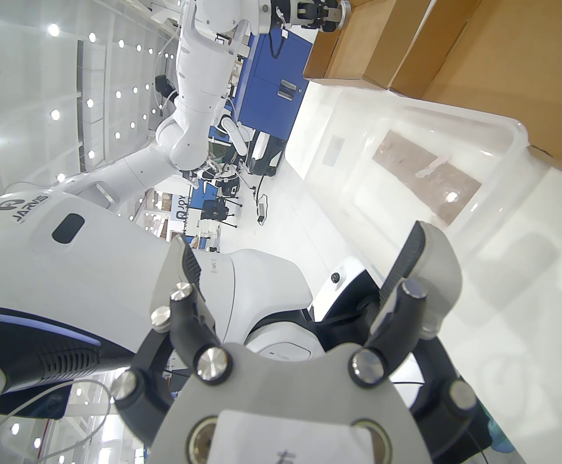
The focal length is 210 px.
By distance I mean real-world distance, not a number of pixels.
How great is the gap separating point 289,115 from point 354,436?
1.571m

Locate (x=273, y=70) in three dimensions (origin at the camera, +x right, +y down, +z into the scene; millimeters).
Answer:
(-89, -921, 1255)

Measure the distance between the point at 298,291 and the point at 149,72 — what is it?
25.054 ft

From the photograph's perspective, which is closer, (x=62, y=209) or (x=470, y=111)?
(x=470, y=111)

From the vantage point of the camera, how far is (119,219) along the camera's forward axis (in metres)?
0.364

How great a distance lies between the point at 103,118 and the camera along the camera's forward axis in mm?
4439

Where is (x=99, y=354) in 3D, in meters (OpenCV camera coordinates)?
(-0.265, 0.186, 0.266)

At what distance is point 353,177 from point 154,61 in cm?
780.1

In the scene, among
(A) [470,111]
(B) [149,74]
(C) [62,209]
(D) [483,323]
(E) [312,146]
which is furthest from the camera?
(B) [149,74]

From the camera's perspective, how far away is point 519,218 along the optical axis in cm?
21.1

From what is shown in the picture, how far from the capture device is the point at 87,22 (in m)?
3.313

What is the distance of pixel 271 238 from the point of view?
239.4 centimetres

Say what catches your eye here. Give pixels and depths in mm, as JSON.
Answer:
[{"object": "white label", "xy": [285, 439], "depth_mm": 44}, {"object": "lettered sign", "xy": [180, 215], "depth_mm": 4263}]

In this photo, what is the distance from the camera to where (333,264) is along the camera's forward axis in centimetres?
145.0

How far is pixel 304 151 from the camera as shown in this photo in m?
0.659

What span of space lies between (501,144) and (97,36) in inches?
252.19

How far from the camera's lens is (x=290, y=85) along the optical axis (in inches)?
52.47

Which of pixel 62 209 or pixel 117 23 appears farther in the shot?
pixel 117 23
